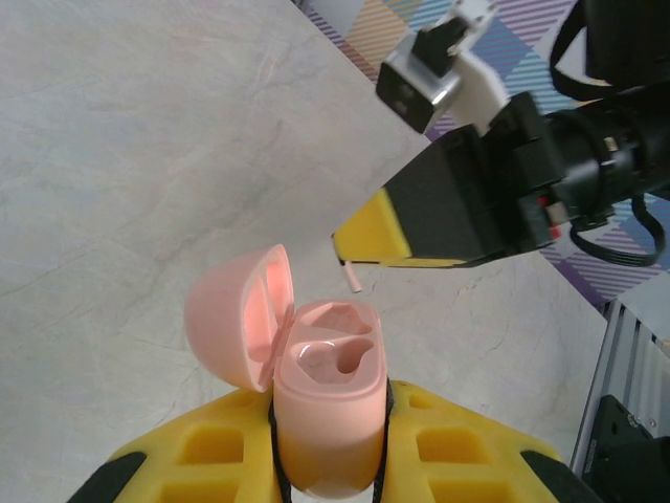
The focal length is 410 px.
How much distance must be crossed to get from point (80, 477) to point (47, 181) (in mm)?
204

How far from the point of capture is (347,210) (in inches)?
17.30

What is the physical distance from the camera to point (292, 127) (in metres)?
0.480

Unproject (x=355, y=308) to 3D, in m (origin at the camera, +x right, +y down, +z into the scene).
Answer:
(0.006, 0.013, 0.095)

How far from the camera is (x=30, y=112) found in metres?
0.325

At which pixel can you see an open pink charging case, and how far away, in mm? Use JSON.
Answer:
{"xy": [325, 430], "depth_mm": 65}

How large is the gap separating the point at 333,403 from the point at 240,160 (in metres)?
0.371

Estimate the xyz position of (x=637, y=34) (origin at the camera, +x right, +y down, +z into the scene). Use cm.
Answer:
(13.9, -9.9, 18.4)

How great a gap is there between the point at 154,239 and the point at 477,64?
249 mm

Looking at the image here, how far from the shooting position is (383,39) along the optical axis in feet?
2.261

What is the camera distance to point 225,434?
0.069 meters

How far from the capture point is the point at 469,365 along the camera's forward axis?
39.3 centimetres

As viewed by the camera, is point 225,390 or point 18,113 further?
point 18,113

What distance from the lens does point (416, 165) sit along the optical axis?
7.48 inches

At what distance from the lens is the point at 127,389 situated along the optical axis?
247mm

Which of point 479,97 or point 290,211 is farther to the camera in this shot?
point 290,211

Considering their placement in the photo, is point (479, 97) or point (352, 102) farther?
point (352, 102)

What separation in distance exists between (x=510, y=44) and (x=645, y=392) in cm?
49.5
